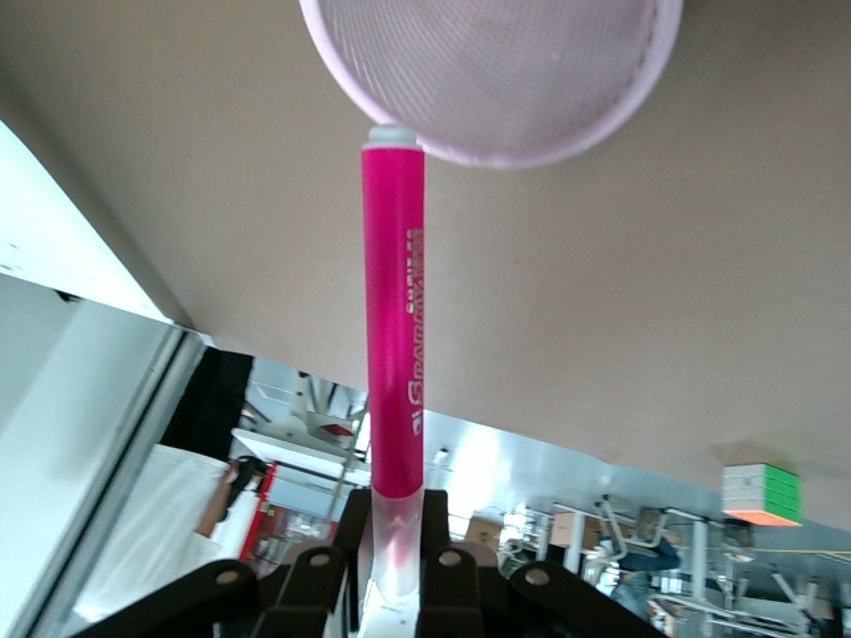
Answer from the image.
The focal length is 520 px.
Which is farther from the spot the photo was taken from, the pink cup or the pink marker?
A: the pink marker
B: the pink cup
B
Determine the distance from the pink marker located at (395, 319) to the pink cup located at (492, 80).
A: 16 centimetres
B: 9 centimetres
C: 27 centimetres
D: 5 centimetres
B
